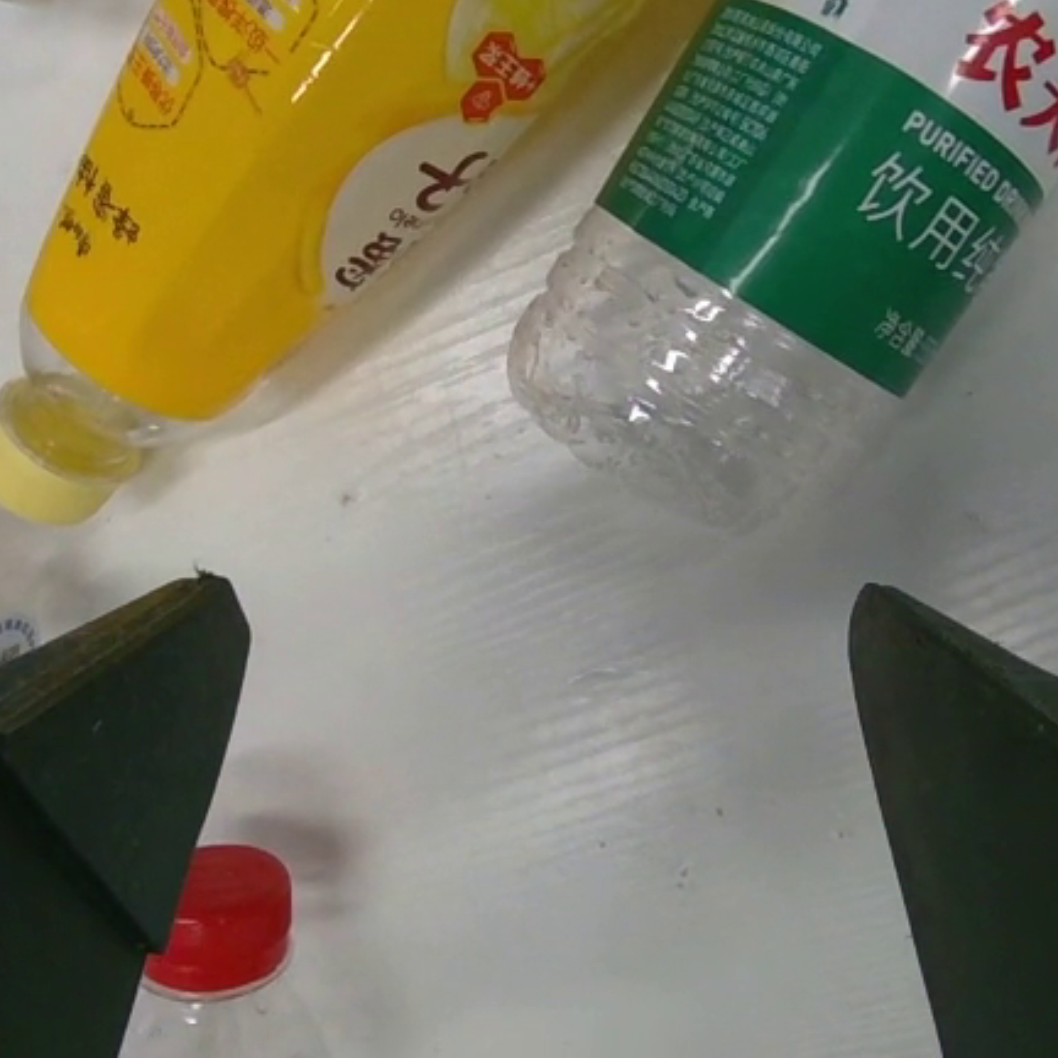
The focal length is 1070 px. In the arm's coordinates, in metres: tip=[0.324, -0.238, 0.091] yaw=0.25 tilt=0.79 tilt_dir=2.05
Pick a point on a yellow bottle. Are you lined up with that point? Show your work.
Yellow bottle: pixel (375, 23)
Where the gripper would land if lowered straight down: (643, 514)
Gap right in the image ≈ -0.031 m
Gap up in the image ≈ 0.084 m
Image right, in the arm's axes = (cos(yaw), sin(yaw)) = (cos(0.25), sin(0.25)) = (0.969, 0.247)
Image up, in the arm's axes = (-sin(yaw), cos(yaw)) = (-0.247, 0.969)
Move = gap right × image right + gap up × image up = -0.031 × (0.969, 0.247) + 0.084 × (-0.247, 0.969) = (-0.051, 0.074) m
Goal = tip + move = (0.324, -0.238) + (-0.051, 0.074) = (0.273, -0.164) m
Distance to move = √((-0.051)² + 0.074²) = 0.090 m
Lined up (within 0.02 m)? 0.090 ≥ 0.02, so no
